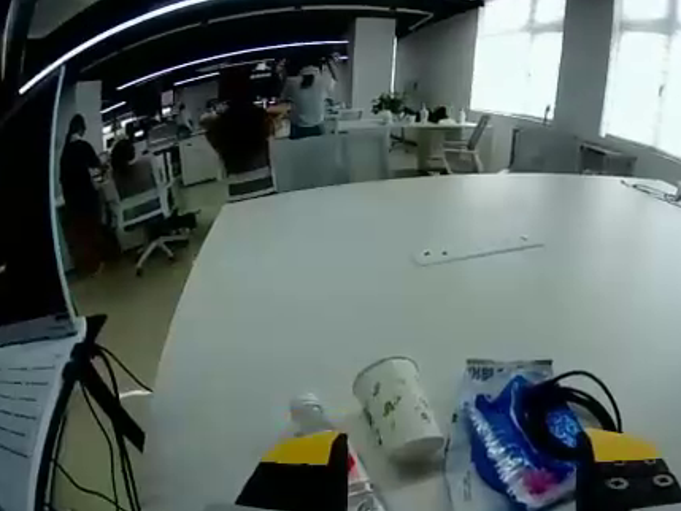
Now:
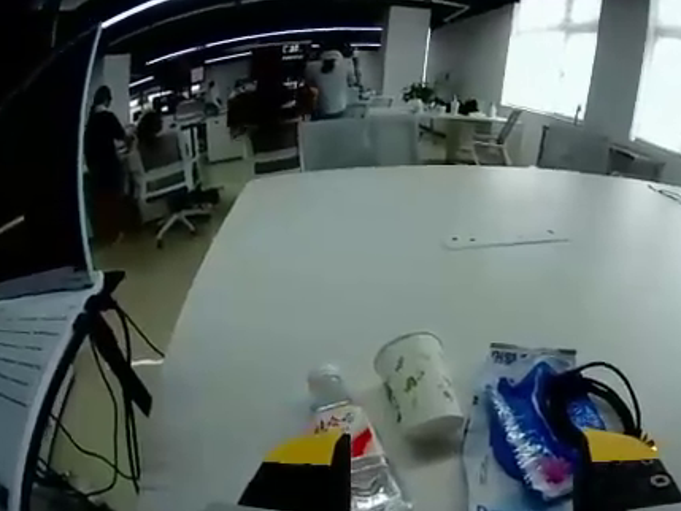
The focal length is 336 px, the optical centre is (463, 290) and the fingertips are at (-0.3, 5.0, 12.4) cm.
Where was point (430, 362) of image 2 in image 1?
[406, 386]
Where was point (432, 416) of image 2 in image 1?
[411, 438]
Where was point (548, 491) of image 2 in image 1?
[532, 502]
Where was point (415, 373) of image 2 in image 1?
[391, 398]
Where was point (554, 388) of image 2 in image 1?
[532, 400]
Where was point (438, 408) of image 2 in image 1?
[417, 430]
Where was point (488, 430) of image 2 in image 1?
[469, 447]
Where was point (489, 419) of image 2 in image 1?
[469, 436]
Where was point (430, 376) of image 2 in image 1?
[407, 400]
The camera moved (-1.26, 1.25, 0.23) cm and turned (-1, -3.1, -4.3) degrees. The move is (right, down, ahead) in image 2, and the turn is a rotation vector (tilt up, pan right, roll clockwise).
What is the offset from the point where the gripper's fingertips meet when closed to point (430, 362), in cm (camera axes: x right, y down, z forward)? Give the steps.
Match in image 1: (406, 386)
Lens distortion: too large to triangulate
Depth ~ 27.3 cm
Right of the camera ~ -2.7 cm
Down from the camera ~ 6.0 cm
From the fingertips = (right, down, depth) - fingertips = (-2.7, 6.0, 27.3) - (-0.3, 5.0, 12.4) = (-2.4, 1.0, 14.9) cm
Between the fingers? no
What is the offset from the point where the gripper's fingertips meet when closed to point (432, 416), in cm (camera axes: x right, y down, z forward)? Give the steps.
Match in image 1: (411, 438)
Lens distortion: too large to triangulate
Depth ~ 24.3 cm
Right of the camera ~ -2.3 cm
Down from the camera ~ 9.7 cm
From the fingertips = (right, down, depth) - fingertips = (-2.3, 9.7, 24.3) - (-0.3, 5.0, 12.4) = (-2.0, 4.7, 11.9) cm
Between the fingers? no
